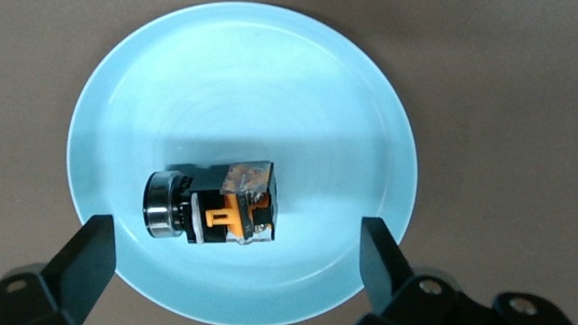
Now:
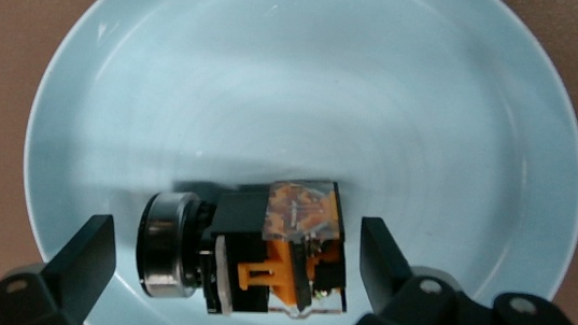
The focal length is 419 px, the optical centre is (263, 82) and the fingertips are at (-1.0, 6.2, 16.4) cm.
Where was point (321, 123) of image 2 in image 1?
[256, 120]
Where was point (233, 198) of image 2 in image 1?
[204, 173]
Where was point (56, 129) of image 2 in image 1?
[85, 137]
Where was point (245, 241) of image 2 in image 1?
[210, 195]
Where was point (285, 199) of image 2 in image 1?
[238, 173]
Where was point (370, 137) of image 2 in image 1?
[288, 126]
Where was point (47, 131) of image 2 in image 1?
[80, 138]
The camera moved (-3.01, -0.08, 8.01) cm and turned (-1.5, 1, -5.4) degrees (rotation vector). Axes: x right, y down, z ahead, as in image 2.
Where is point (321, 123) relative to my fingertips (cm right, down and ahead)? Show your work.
In image 1: (256, 120)
Lens distortion: small
Without the rotation = (256, 120) rotated by (1.5, -1, 5.4) degrees = (246, 108)
Disparity in x = 246 - 321 = -75 px
Pixels from centre = 246 - 263 = -17 px
Depth = (focal length * move right - pixels from centre * move ahead) / disparity = (419 * (-3.01) - (-17) * 8.01) / (-75) = (-1261.19 - (-136.17)) / (-75) = -1125.02 / (-75) = 15.0 cm
Right of the camera = (x - centre x) * depth / focal length = (321 - 263) * 15.0 / 419 = 2.1 cm
Down from the camera = (y - centre y) * depth / focal length = (123 - 82) * 15.0 / 419 = 1.5 cm
Offset = (right, down, depth) - fingertips = (2.1, 1.5, 15.0) - (-1.0, 6.2, 16.4) = (3.1, -4.7, -1.4) cm
Between the fingers? no
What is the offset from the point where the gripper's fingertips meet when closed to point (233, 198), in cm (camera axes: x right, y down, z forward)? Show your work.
In image 1: (204, 173)
Lens distortion: small
Without the rotation = (204, 173) rotated by (1.5, -1, 5.4) degrees = (189, 156)
Disparity in x = 189 - 233 = -44 px
Pixels from centre = 189 - 263 = -74 px
Depth = (focal length * move right - pixels from centre * move ahead) / disparity = (419 * (-3.01) - (-74) * 8.01) / (-44) = (-1261.19 - (-592.74)) / (-44) = -668.45 / (-44) = 15.2 cm
Right of the camera = (x - centre x) * depth / focal length = (233 - 263) * 15.2 / 419 = -1.1 cm
Down from the camera = (y - centre y) * depth / focal length = (198 - 82) * 15.2 / 419 = 4.2 cm
Offset = (right, down, depth) - fingertips = (-1.1, 4.2, 15.2) - (-1.0, 6.2, 16.4) = (-0.1, -2.0, -1.2) cm
Between the fingers? no
